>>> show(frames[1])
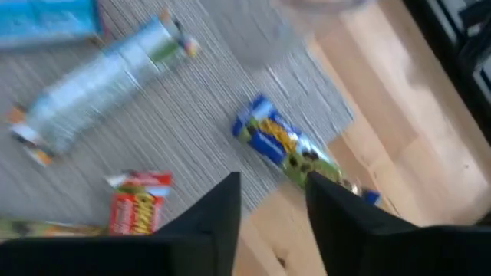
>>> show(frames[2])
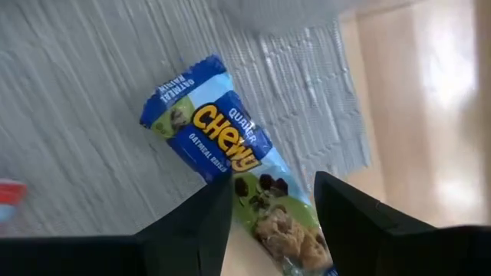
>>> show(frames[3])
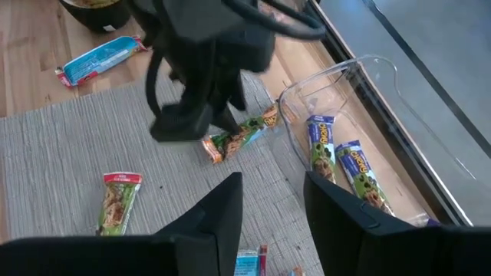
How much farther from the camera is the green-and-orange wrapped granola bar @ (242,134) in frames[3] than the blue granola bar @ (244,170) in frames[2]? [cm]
24.2 cm.
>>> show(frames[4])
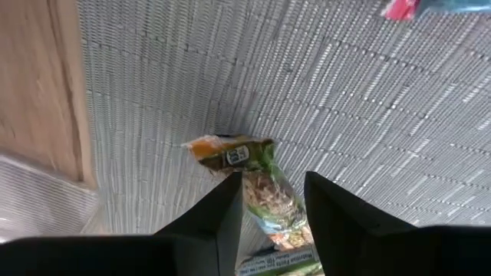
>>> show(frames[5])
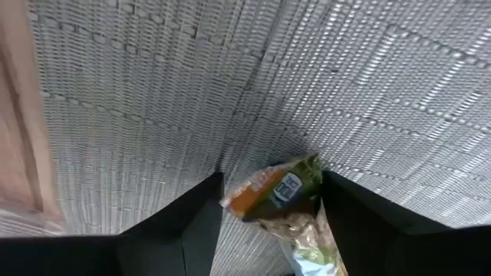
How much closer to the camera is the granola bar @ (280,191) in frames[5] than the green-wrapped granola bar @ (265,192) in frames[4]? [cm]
3.5 cm.
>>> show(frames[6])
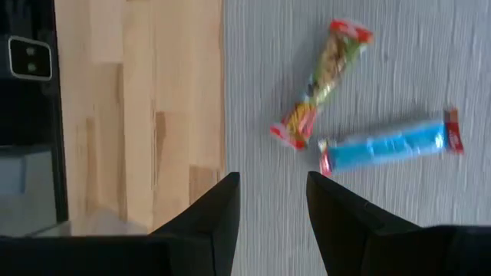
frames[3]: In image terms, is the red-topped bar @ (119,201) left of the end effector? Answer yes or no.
Yes.
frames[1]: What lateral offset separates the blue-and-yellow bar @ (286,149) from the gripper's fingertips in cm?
1.9 cm to the right.
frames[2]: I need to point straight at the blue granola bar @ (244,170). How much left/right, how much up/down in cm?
1.2 cm to the left, then 0.7 cm up.
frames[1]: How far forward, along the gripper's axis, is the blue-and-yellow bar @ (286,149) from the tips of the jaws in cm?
8.4 cm.
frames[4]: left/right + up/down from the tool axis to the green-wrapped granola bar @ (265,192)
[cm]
0.2 cm to the left, then 1.5 cm down.
